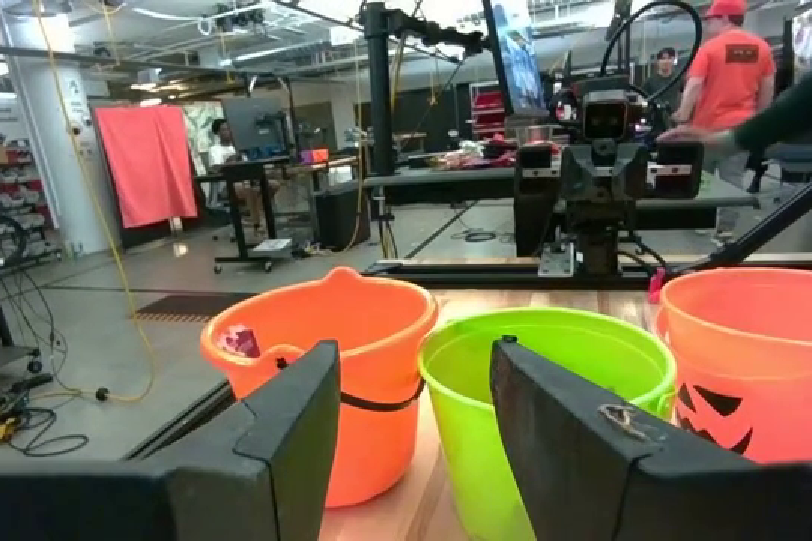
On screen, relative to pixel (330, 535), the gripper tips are higher.
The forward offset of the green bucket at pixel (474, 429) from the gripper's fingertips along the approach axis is 11.7 cm.
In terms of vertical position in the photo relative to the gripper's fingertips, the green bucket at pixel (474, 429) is further down.
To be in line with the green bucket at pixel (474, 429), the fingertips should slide 4.3 cm right.
